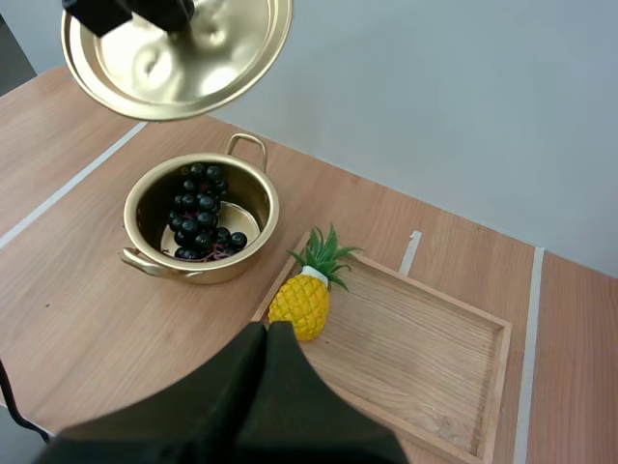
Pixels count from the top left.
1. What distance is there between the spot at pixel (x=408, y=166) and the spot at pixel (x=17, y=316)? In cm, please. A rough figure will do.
Approximately 49 cm
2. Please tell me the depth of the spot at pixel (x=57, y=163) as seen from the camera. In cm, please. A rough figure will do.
Approximately 51 cm
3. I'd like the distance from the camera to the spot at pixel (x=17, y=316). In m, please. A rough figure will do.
Approximately 0.39 m
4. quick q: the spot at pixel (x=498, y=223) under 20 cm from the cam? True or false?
False
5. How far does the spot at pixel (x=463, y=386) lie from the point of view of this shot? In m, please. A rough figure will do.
Approximately 0.39 m
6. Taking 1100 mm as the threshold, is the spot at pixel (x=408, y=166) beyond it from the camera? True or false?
False
